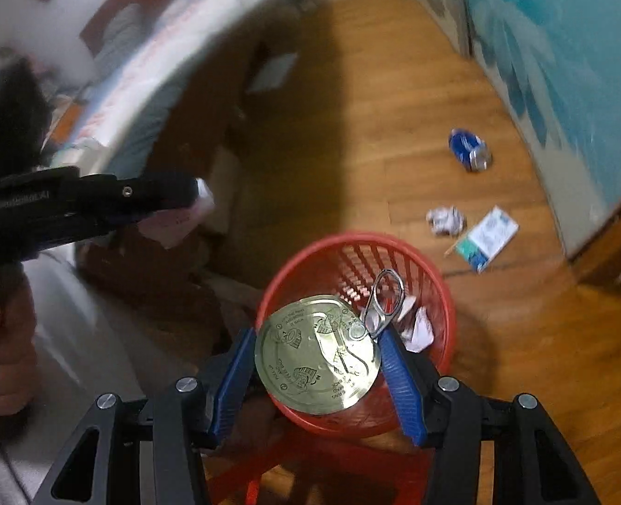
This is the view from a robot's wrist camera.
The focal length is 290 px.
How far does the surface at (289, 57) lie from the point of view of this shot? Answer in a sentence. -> The surface at (289, 57) sits about 1125 mm away.
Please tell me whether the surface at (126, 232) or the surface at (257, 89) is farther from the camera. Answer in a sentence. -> The surface at (257, 89) is farther.
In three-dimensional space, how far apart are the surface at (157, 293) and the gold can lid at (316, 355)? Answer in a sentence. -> That's roughly 359 mm.
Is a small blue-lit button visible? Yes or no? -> No.
